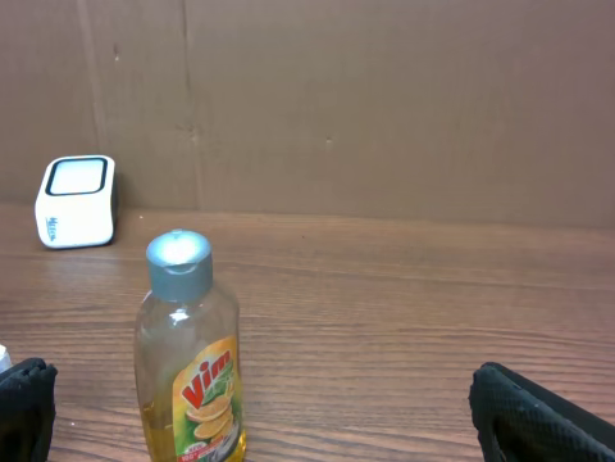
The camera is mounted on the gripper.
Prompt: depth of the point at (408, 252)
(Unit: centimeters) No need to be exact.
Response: 54 centimeters

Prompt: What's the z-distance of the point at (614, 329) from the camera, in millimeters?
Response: 419 millimeters

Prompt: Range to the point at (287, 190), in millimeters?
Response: 618 millimeters

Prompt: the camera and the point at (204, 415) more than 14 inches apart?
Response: No

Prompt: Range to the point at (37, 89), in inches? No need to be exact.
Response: 22 inches

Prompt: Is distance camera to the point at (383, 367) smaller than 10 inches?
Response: No

